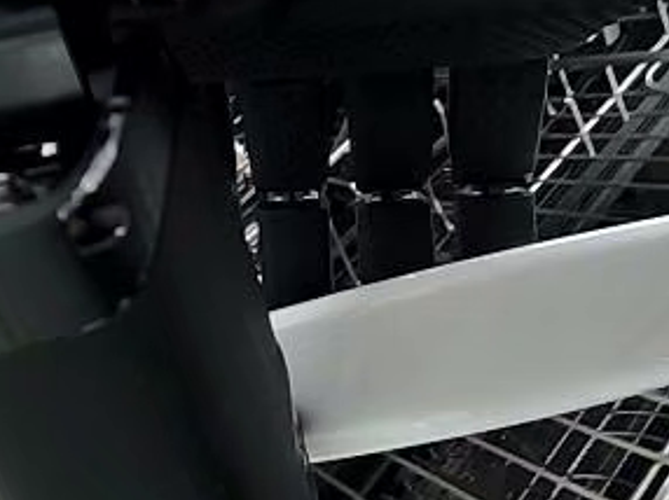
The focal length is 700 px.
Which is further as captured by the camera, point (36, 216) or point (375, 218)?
point (375, 218)

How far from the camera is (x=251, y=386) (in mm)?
69

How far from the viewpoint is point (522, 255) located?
110 mm

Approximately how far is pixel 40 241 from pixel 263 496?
0.126 feet

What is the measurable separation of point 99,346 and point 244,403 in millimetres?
18

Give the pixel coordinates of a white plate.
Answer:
(532, 325)

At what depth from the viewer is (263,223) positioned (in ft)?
0.432

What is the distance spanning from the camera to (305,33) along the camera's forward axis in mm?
68

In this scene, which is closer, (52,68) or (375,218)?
(52,68)

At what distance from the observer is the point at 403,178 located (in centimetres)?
13.9

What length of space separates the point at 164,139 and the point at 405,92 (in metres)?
0.075

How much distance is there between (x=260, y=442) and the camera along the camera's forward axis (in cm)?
7.1

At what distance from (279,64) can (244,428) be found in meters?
0.038

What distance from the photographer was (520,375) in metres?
0.116

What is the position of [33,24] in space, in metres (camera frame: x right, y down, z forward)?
(-0.021, -0.016, 0.049)

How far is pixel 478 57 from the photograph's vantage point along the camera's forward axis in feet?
0.269

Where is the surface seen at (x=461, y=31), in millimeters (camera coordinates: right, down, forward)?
(13, -23, 75)
